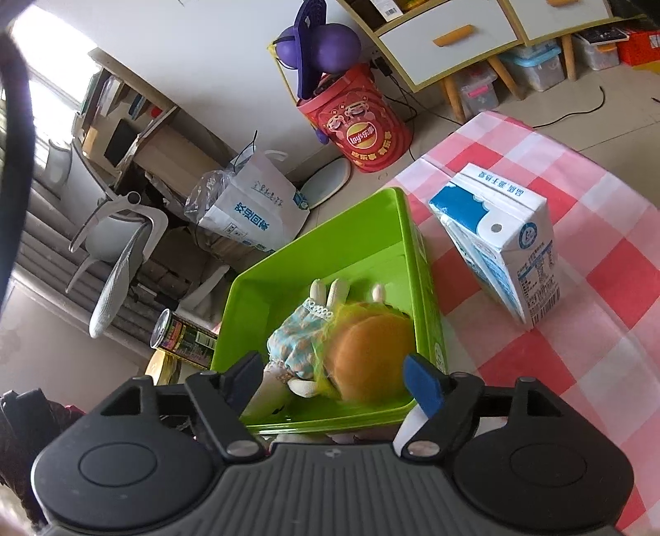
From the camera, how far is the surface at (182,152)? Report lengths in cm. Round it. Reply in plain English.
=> The surface at (182,152) lies at roughly 115 cm from the camera.
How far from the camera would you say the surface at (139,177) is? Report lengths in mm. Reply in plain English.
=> In this image, the depth of the surface at (139,177) is roughly 1033 mm.
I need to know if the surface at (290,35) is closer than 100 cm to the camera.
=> yep
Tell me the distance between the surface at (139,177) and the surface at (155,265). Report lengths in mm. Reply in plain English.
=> The segment joining the surface at (139,177) and the surface at (155,265) has a length of 597 mm.
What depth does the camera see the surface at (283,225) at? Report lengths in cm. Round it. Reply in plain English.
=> Relative to the camera, the surface at (283,225) sits at a depth of 111 cm.
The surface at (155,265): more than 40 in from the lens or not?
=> yep
